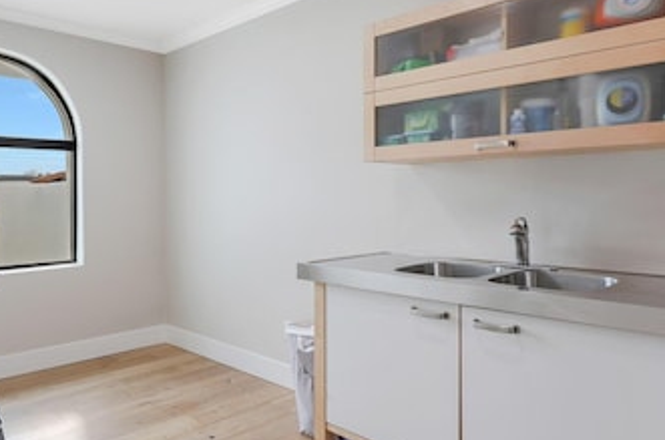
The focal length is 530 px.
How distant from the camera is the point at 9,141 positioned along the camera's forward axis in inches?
134

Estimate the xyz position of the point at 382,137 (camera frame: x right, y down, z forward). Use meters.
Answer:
(0.21, -0.38, 2.43)

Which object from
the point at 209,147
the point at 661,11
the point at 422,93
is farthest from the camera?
the point at 209,147

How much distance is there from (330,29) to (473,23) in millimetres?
1063

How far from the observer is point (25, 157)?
11.5 feet

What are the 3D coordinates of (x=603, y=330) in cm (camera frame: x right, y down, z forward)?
(74, 31, 160)

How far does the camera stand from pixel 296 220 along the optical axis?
10.6 feet

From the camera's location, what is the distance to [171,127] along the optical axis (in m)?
4.13

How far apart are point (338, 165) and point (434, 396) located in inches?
56.4

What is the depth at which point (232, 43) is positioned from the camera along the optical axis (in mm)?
3578

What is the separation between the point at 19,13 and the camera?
3253 millimetres

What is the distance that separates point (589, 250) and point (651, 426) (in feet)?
2.67

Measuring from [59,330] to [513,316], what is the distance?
124 inches

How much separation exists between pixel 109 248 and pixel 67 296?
47cm

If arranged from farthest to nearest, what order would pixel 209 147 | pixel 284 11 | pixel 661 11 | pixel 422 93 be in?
1. pixel 209 147
2. pixel 284 11
3. pixel 422 93
4. pixel 661 11

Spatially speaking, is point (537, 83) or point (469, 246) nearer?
point (537, 83)

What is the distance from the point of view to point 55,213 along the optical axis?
3.70 metres

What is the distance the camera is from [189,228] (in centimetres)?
401

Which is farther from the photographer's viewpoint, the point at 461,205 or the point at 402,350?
the point at 461,205

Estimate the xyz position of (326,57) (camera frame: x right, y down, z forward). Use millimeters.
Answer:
(-55, -944, 3021)

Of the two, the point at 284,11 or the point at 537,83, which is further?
the point at 284,11

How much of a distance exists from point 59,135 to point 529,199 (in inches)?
126

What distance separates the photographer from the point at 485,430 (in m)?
1.84
